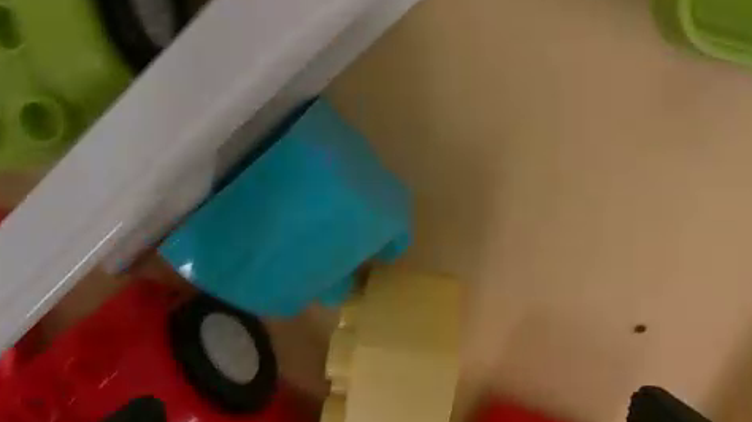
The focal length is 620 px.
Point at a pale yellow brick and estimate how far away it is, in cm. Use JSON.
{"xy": [406, 403], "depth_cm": 11.0}
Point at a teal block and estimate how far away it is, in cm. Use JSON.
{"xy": [291, 213], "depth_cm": 10.6}
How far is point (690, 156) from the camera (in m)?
0.129
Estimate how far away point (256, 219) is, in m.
0.106
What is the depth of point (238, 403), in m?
0.129
